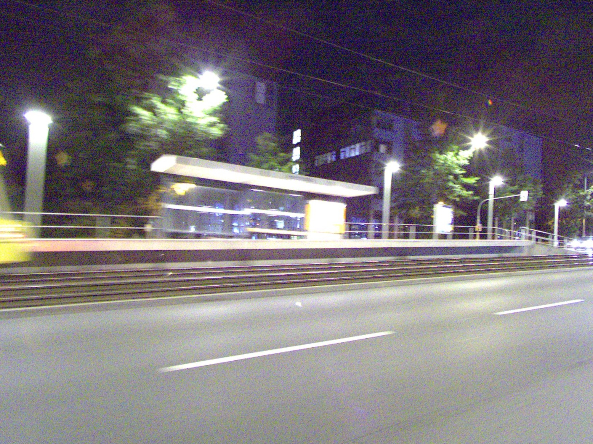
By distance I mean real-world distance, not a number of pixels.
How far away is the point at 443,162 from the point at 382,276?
108ft

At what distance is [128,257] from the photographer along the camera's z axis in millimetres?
13377

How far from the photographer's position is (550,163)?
61.4 meters

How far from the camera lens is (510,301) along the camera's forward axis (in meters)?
7.83

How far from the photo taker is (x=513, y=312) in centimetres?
687

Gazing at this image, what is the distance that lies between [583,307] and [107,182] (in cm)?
3015

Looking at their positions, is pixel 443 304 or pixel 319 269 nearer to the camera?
pixel 443 304

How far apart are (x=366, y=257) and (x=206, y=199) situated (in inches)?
1322

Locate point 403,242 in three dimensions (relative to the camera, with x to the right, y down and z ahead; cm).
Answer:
(561, 104, 2030)

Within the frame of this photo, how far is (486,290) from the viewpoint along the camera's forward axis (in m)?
9.07

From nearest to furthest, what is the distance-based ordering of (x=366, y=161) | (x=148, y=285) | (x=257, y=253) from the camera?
(x=148, y=285) < (x=257, y=253) < (x=366, y=161)

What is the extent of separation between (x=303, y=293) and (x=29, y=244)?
761 centimetres

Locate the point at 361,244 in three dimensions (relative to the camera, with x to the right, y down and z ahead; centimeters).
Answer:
(328, 108, 1934)

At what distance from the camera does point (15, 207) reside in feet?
33.8

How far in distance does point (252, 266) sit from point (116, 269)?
4.49 metres

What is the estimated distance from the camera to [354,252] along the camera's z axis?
1941 centimetres

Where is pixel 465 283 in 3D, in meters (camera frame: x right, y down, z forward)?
(4.39, 1.54, 10.07)

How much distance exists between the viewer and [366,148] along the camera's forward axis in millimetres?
56422

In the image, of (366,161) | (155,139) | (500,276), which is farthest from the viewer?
(366,161)

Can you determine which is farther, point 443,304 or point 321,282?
point 321,282

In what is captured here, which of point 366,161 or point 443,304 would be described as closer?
point 443,304

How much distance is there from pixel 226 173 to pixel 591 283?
12.9 m

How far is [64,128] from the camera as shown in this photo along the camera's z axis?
2859 cm
